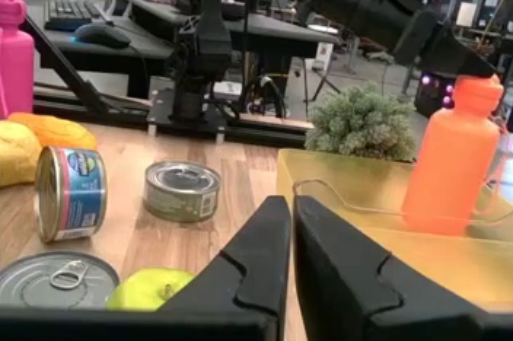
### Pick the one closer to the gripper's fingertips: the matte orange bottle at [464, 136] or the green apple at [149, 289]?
The green apple.

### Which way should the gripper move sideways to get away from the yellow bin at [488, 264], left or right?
Left.

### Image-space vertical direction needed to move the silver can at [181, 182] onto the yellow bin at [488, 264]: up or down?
Down.

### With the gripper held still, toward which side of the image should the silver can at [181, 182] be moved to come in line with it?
Right.

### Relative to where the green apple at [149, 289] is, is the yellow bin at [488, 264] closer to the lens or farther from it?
Farther.

